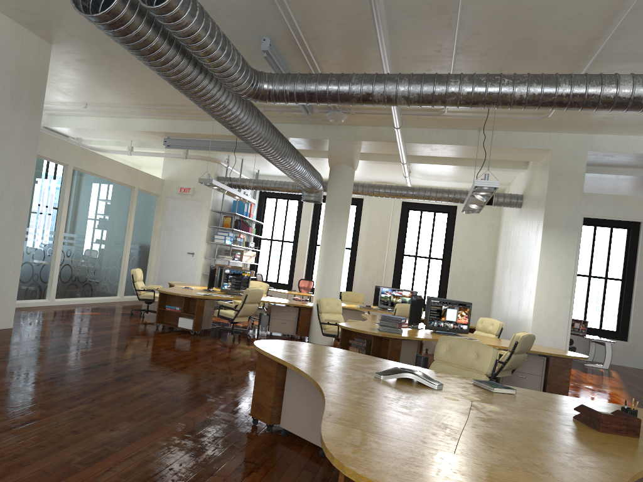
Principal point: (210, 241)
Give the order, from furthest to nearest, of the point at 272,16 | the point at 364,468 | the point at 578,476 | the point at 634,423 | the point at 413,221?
the point at 413,221 > the point at 272,16 > the point at 634,423 > the point at 578,476 > the point at 364,468

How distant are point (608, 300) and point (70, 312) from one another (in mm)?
22380

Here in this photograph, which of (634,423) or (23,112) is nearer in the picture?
(634,423)

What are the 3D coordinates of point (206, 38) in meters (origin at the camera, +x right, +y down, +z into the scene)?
(-0.04, -1.83, 5.02)

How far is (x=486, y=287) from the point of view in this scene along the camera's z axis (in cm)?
1624

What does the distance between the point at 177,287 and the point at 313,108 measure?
183 inches

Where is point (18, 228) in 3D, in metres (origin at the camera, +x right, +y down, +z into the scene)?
(-2.91, -0.20, 8.45)

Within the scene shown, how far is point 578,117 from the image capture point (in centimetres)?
883

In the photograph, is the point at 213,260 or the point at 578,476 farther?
the point at 213,260

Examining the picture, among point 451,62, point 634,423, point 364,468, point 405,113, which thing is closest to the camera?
point 364,468

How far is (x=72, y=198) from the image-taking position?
40.3 ft

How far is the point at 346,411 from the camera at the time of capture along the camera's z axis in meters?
3.10

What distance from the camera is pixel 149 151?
17178 mm

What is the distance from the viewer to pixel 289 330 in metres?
11.7

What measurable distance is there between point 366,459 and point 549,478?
2.68 ft

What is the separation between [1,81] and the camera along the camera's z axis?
25.6 feet

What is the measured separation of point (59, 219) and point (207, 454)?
28.0ft

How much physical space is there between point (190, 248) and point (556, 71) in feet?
33.4

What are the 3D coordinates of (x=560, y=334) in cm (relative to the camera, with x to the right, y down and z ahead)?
(602, 161, 957)

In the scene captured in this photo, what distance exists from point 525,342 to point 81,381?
5.86 m

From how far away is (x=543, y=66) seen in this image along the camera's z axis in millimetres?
7075

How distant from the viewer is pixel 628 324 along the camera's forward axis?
15.1m
